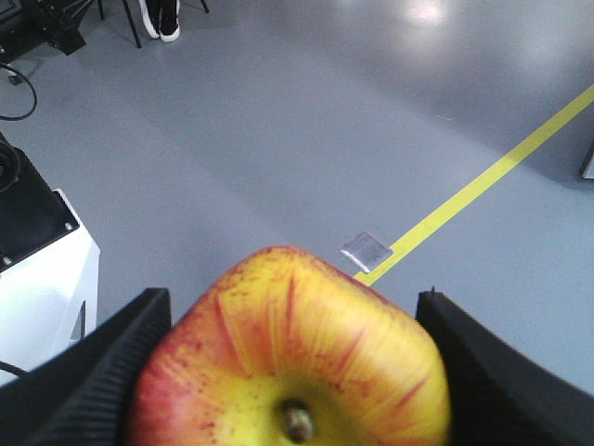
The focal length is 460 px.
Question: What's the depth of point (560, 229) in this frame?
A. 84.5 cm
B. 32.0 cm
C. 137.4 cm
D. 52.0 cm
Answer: C.

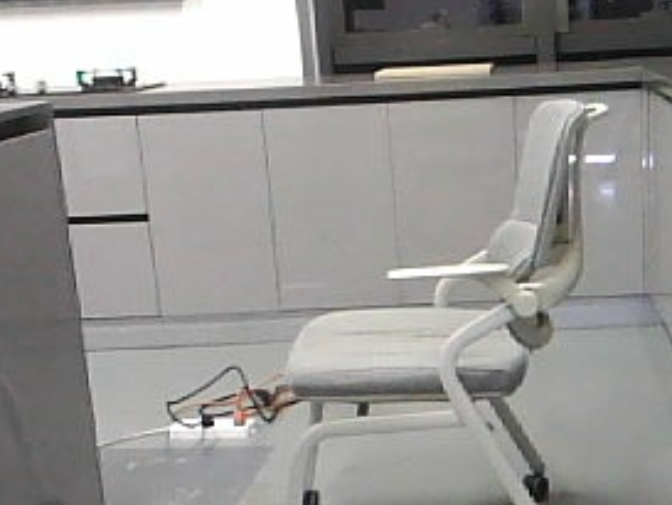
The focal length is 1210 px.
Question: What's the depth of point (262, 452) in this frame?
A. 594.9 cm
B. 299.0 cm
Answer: B.

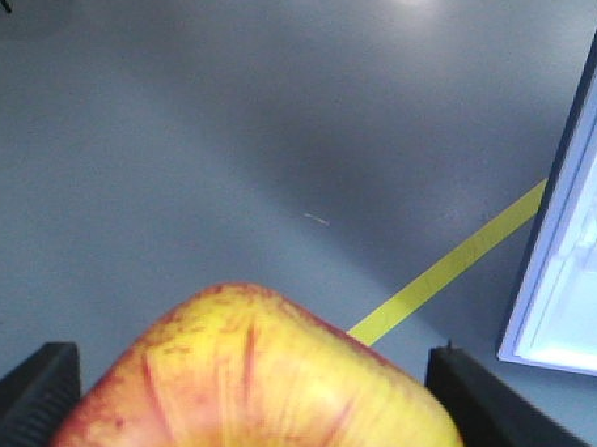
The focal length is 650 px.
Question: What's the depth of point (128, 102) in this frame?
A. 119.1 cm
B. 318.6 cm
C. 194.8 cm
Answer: C.

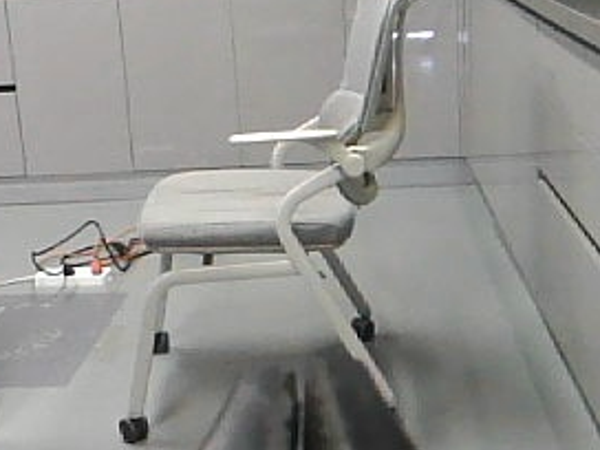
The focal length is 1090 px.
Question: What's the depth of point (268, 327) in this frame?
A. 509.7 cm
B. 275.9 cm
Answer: B.

